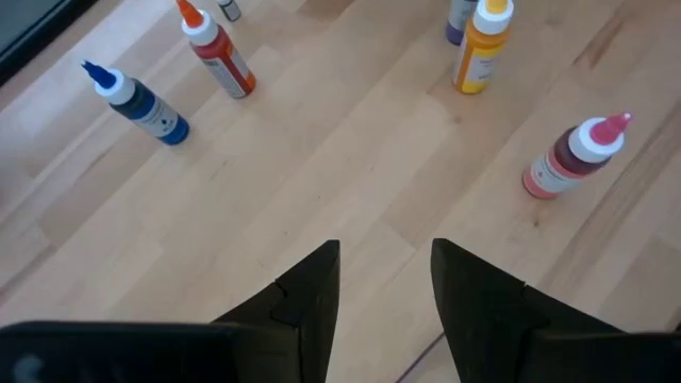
### From the fingertips, how far forward (along the gripper axis) is the cap near column 493, row 15?
around 19.2 cm

### Give me the in-plane correction for aiming the gripper at the cap near column 493, row 15.
right: 10.2 cm; up: 9.5 cm

### Along the approach direction, how far is the tiny bottle near column 485, row 36 past the fingertips?
around 20.3 cm

### Tell me the sideways offset of the tiny bottle near column 485, row 36 relative to the end effector.
right: 10.2 cm

